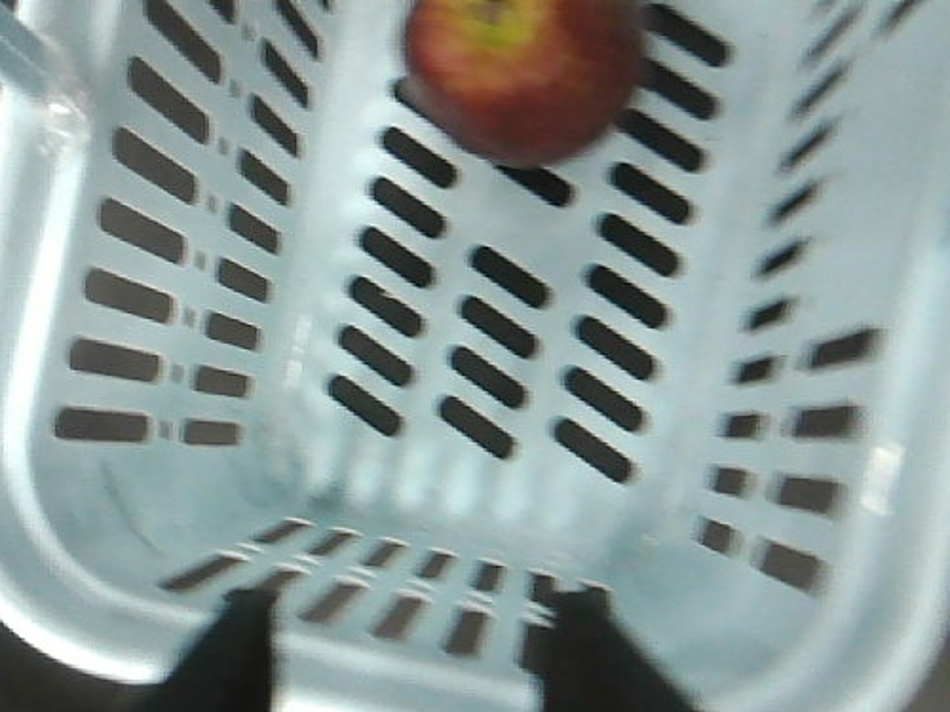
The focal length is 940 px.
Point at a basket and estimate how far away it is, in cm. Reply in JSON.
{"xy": [333, 361], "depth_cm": 32.4}
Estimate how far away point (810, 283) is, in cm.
23.0
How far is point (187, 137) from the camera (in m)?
0.24
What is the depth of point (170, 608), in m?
0.20
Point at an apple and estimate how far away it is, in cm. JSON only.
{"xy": [523, 80], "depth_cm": 26.2}
